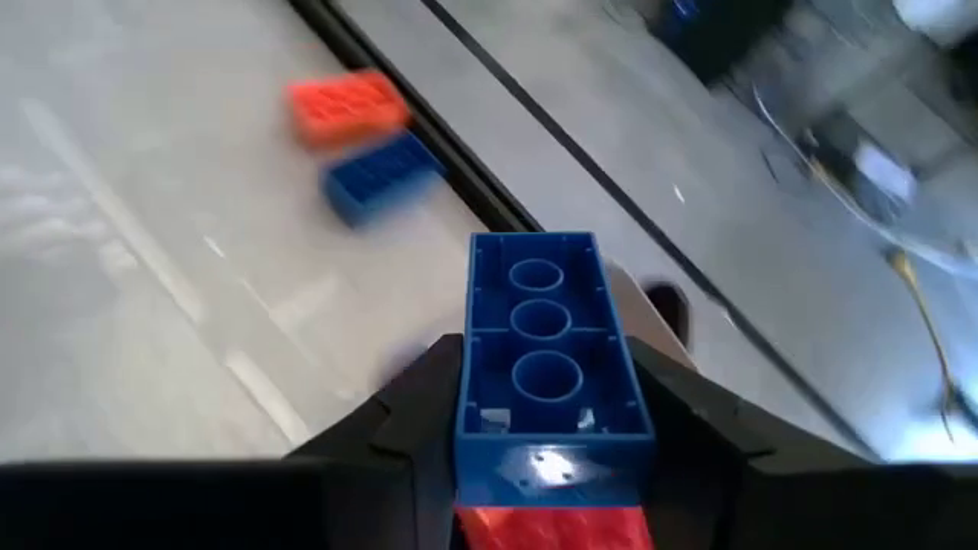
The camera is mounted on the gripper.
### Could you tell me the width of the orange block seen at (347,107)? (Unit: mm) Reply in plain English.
roughly 41 mm

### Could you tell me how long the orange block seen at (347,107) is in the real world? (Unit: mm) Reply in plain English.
around 69 mm

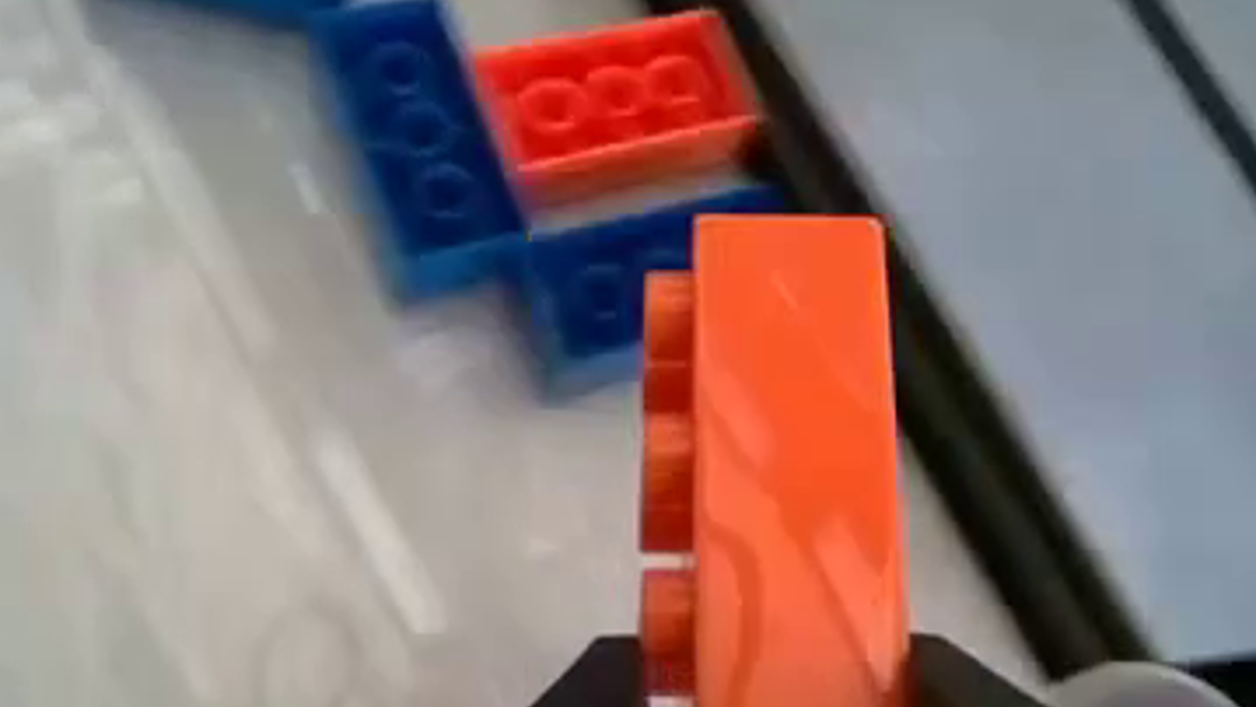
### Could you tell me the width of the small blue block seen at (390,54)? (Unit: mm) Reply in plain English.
roughly 29 mm

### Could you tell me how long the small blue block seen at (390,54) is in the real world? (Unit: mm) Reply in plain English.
around 67 mm

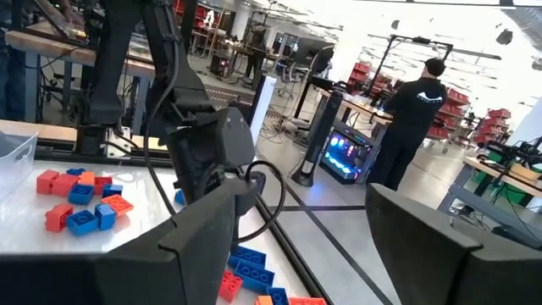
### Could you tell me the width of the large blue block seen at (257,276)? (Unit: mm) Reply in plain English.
roughly 37 mm

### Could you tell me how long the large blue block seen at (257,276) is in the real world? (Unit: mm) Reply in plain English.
around 65 mm

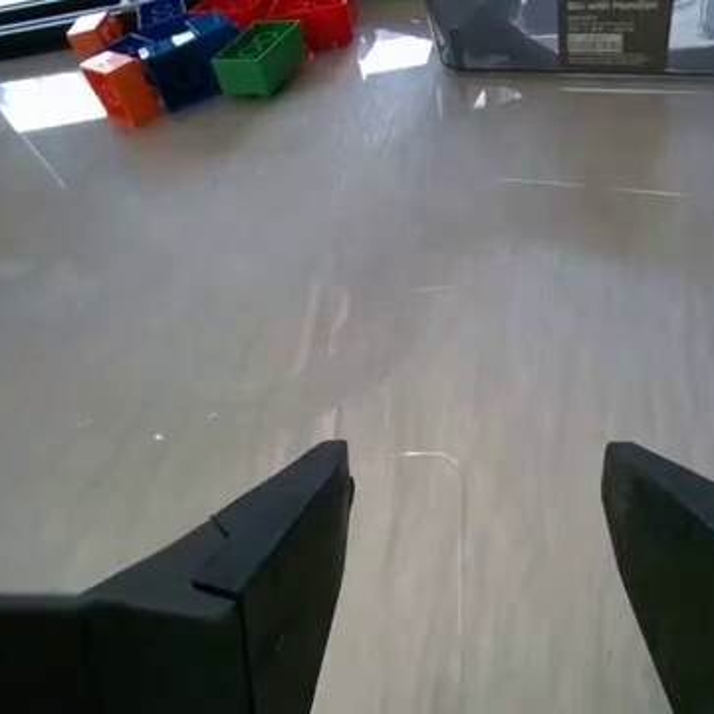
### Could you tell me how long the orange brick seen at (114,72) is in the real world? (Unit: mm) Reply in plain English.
around 42 mm

